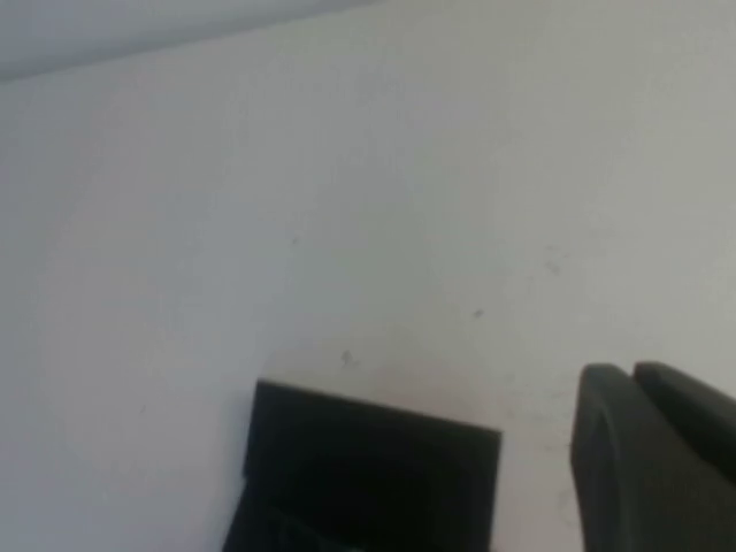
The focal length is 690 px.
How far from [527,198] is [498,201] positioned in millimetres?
21

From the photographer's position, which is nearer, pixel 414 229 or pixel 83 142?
pixel 414 229

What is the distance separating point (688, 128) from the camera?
491 mm

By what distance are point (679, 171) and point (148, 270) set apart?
44.5 centimetres

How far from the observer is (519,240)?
0.500 m

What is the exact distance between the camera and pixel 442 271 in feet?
1.679

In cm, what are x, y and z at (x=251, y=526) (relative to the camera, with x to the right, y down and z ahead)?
(-6.8, 15.5, 44.5)

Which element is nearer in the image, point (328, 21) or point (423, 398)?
point (423, 398)

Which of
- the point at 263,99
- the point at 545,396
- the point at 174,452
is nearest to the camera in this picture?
the point at 545,396

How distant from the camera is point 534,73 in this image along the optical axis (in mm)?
568

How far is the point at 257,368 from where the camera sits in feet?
1.763

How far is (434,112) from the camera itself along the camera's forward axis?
590mm

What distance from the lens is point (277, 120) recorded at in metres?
0.661

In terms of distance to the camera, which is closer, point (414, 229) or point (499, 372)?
point (499, 372)

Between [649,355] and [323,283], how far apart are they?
243mm

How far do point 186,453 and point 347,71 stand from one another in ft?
1.223

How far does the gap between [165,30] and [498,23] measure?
393mm

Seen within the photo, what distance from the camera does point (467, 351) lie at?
1.559ft

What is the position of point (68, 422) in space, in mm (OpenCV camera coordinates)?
(-245, 118, 590)

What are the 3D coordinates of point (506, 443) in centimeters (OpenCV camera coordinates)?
(9.3, 10.0, 43.6)

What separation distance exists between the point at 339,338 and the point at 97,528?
234 mm

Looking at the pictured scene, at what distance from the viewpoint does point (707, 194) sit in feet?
1.516

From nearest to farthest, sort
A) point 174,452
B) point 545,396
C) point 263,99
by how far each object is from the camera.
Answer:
point 545,396 < point 174,452 < point 263,99
